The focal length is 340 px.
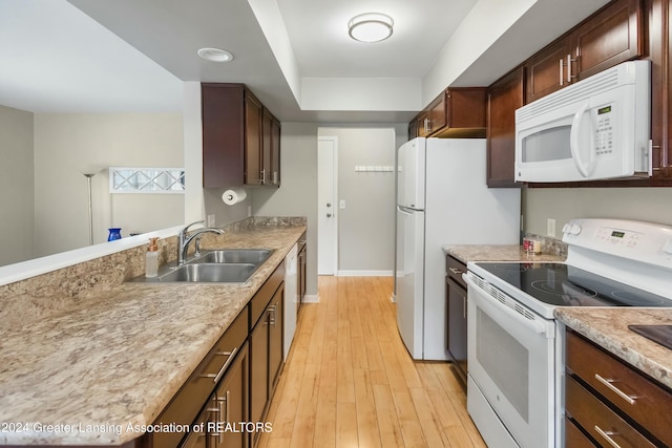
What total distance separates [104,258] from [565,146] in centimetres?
206

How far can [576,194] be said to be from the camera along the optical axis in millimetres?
1973

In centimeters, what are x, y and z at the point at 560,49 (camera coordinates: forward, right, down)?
(168, 110, -85)

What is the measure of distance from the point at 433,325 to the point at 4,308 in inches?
93.6

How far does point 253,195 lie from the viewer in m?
3.89

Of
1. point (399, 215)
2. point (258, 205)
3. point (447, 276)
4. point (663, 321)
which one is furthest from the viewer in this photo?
point (258, 205)

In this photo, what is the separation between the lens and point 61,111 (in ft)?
15.6

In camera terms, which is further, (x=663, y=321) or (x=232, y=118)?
(x=232, y=118)

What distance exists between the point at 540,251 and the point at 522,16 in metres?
1.40

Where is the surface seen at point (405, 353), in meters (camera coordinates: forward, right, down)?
(2.76, 0.56, 1.04)

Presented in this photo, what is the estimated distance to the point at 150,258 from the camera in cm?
168

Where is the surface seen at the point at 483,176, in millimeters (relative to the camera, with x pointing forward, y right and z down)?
(2488, 1071, -343)

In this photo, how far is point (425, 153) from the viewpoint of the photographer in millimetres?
2469

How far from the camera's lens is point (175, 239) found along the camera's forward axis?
2076 mm

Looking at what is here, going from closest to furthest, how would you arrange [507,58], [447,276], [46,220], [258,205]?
[507,58], [447,276], [258,205], [46,220]

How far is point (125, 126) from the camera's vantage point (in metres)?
4.89

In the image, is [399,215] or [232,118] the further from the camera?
[399,215]

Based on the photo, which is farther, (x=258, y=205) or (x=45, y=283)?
(x=258, y=205)

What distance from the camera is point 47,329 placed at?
101 centimetres

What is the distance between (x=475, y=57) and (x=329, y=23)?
95 centimetres

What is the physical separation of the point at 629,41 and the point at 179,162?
16.4 feet

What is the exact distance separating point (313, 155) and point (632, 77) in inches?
117

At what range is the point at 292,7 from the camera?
80.5 inches
